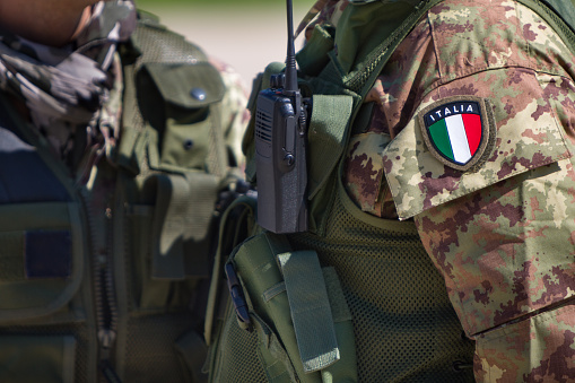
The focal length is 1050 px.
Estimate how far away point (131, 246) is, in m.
1.45
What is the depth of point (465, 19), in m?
0.98
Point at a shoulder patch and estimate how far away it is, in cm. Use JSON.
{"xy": [459, 131], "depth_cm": 94.4}
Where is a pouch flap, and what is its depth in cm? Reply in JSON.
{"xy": [453, 183], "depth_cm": 93.6}
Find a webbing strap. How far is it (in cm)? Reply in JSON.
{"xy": [310, 310], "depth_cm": 104.1}
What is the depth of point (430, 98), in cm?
96.0
